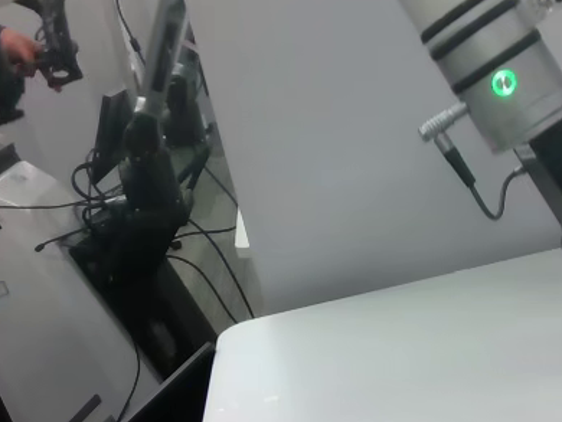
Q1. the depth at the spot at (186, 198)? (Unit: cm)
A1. around 157.8cm

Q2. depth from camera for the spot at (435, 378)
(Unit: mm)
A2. around 603mm

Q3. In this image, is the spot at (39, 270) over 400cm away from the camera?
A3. no

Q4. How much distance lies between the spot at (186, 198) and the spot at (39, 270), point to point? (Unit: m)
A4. around 0.324m

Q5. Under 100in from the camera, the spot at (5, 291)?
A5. yes

